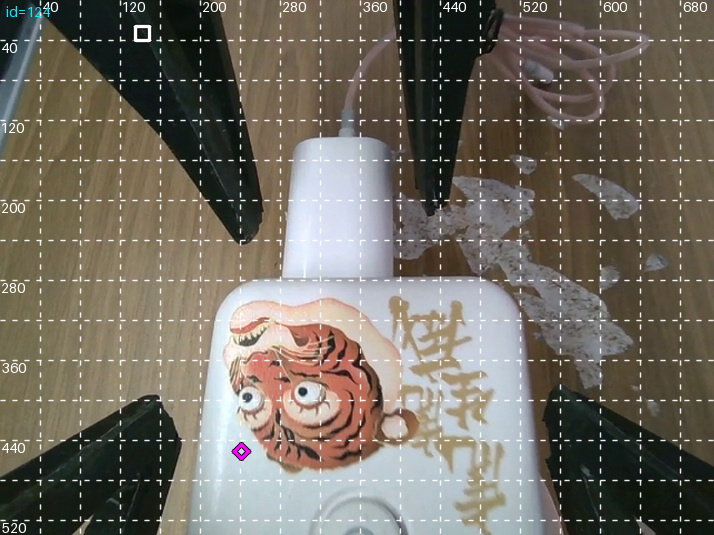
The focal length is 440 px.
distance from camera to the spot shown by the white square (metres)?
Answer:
About 0.078 m.
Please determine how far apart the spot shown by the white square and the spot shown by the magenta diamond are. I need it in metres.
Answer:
About 0.075 m.
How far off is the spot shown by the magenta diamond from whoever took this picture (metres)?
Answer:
About 0.070 m.
